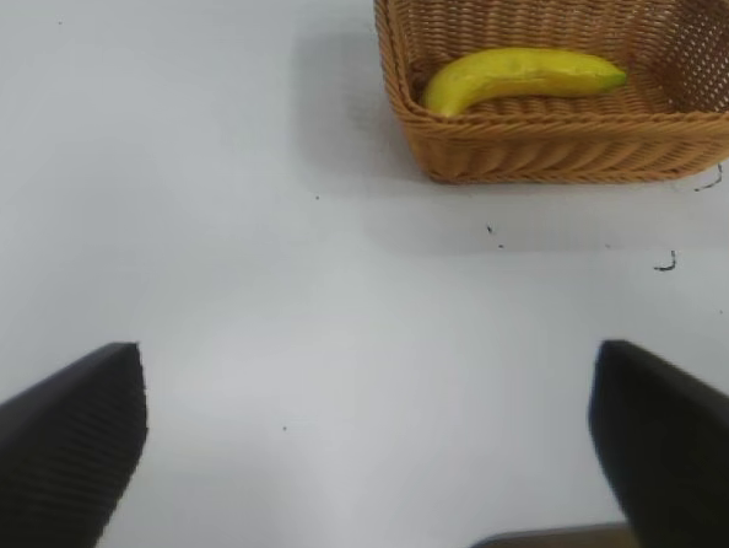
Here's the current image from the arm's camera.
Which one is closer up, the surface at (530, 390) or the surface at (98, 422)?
the surface at (98, 422)
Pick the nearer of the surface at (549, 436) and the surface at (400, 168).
the surface at (549, 436)
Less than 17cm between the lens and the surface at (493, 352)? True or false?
false
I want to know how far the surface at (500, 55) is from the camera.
41.6cm
